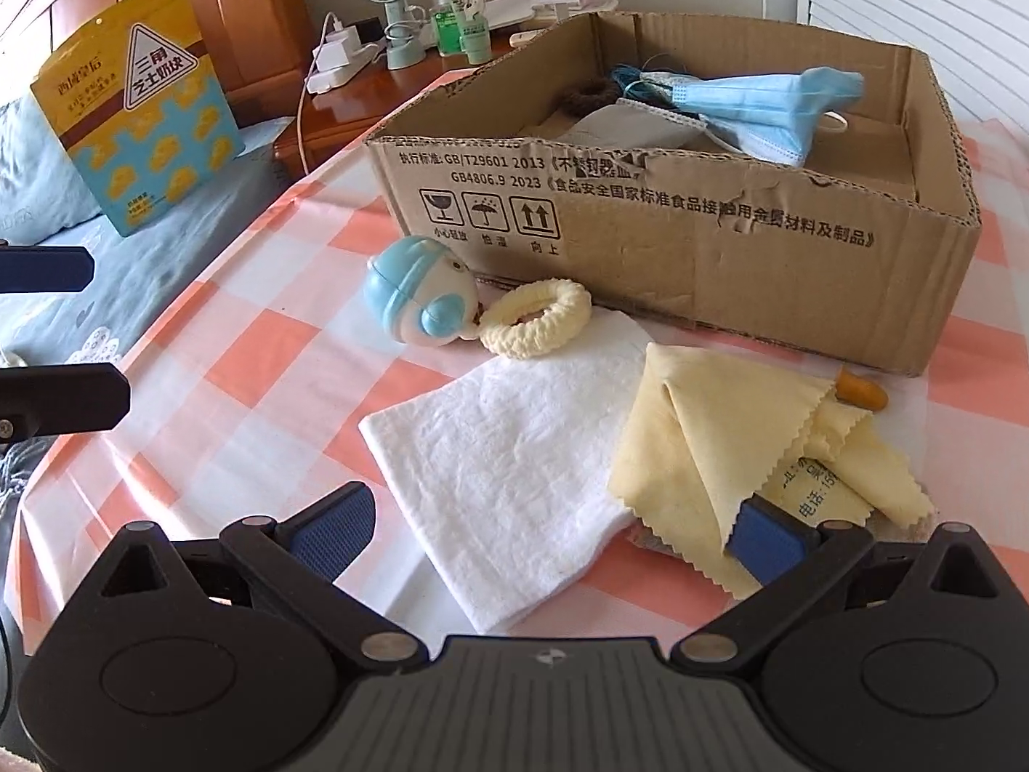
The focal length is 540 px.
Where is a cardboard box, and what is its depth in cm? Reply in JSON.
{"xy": [714, 245], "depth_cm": 17.8}
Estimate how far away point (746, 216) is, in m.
0.165
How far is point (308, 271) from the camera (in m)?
0.292
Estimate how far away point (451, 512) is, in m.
0.171
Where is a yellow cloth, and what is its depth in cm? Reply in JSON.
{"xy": [722, 440], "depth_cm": 15.5}
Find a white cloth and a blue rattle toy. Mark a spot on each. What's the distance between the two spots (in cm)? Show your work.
White cloth: at (511, 456), depth ≈ 18.4 cm
Blue rattle toy: at (419, 302), depth ≈ 20.7 cm
Gap in the image plane ≈ 6.7 cm
Depth gap = 20.7 - 18.4 = 2.3 cm
Straight-line distance = sqrt(gap in the image plane^2 + depth gap^2) = sqrt(6.7^2 + 2.3^2) = 7.1 cm
